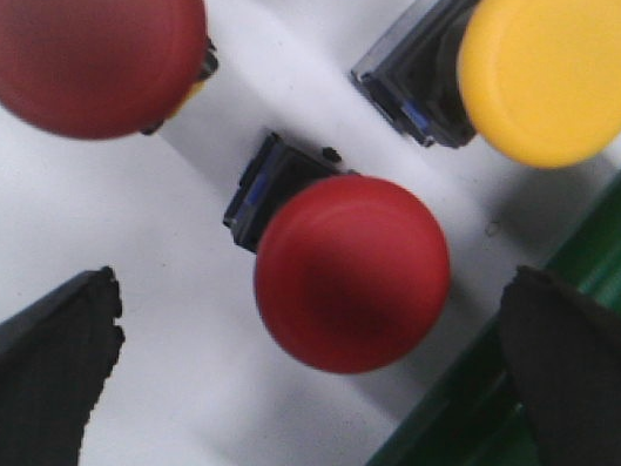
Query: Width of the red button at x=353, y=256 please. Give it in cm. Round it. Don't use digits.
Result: four centimetres
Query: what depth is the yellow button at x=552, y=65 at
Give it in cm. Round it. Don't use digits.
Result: eleven centimetres
